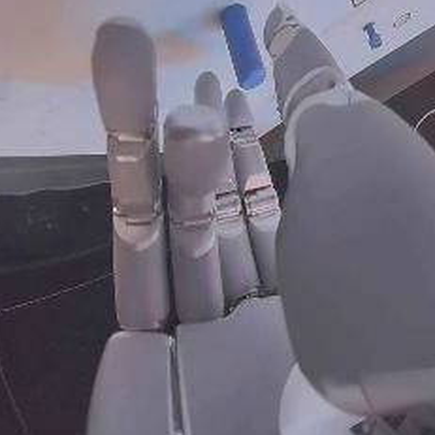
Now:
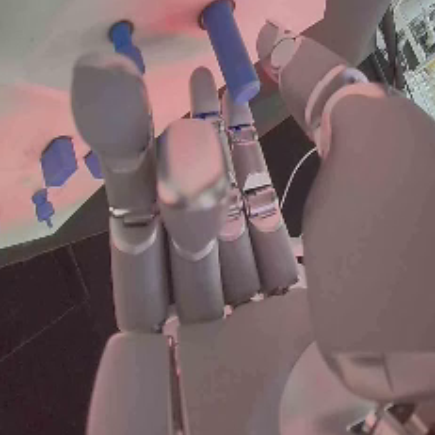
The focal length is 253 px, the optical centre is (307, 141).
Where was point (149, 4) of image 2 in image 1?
[380, 13]
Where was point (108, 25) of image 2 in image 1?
[363, 20]
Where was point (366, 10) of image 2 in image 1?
out of view
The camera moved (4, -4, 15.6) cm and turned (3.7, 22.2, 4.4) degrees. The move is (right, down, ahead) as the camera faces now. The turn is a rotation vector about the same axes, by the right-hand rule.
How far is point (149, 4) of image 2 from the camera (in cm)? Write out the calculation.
Match in image 1: (380, 13)
Lens distortion: too large to triangulate
Depth by eye ≈ 9.3 cm
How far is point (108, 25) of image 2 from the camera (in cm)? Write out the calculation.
Match in image 1: (363, 20)
Lens distortion: too large to triangulate
Depth by eye ≈ 8.5 cm
